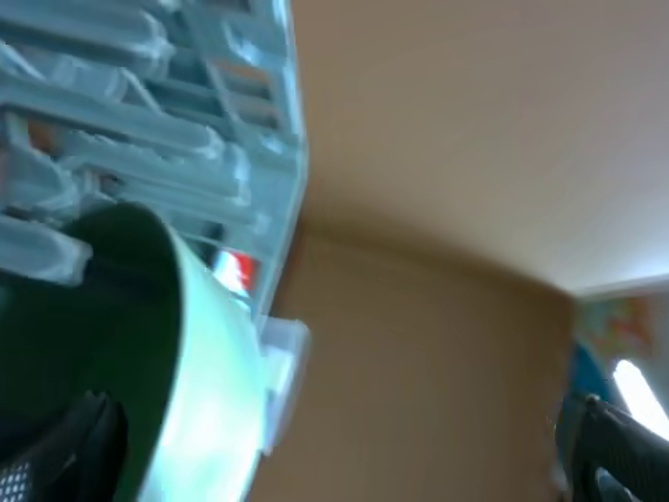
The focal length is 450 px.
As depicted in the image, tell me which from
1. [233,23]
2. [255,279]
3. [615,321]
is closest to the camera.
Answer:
[233,23]

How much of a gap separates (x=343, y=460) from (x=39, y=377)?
1079 mm

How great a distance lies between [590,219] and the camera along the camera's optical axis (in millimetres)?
668

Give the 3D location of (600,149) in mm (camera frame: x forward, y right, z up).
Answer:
(492, 293, 112)

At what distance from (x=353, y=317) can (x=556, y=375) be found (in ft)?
1.786

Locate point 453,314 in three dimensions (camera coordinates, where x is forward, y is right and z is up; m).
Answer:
(1.182, 0.313, -0.166)

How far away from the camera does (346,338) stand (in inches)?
46.34

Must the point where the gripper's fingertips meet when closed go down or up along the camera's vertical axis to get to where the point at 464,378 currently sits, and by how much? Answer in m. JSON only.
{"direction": "down", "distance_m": 0.292}

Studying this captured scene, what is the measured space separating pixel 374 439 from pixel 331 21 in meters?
0.984

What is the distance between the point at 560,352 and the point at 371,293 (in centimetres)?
51.4

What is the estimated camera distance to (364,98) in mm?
527

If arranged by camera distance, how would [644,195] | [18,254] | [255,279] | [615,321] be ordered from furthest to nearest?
[615,321]
[644,195]
[255,279]
[18,254]

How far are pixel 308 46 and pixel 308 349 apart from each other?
0.851 metres

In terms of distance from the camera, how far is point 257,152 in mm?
295

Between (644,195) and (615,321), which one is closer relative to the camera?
(644,195)

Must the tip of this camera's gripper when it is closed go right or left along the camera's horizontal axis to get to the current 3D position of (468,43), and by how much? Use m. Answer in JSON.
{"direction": "right", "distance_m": 0.119}

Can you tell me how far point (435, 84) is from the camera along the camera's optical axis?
0.465 meters

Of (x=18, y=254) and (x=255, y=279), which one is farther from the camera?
(x=255, y=279)

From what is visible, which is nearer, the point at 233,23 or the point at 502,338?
the point at 233,23

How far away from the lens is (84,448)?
0.269 ft

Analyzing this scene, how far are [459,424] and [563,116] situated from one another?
0.887m

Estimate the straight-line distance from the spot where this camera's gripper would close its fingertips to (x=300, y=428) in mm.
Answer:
1118

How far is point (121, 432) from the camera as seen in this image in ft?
0.313

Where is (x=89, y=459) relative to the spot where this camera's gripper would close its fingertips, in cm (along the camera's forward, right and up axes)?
(-1.1, -4.6, -0.5)

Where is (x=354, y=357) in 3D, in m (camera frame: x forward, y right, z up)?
(1.164, 0.052, -0.274)

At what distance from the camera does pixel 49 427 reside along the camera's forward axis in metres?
0.075

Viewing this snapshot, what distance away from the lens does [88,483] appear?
0.276 feet
